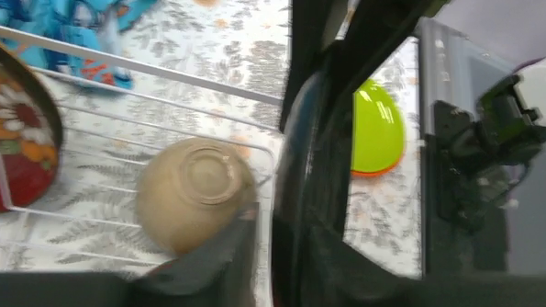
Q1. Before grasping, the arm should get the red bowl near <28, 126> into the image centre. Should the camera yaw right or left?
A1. left

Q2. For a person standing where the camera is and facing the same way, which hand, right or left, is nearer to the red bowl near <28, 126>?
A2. left

